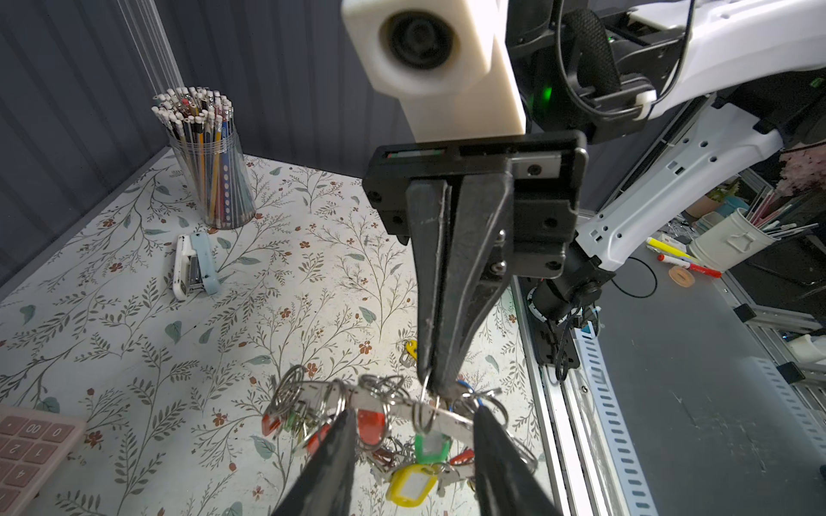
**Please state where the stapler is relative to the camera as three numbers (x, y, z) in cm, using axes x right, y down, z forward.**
(-31.3, 2.0, 41.2)

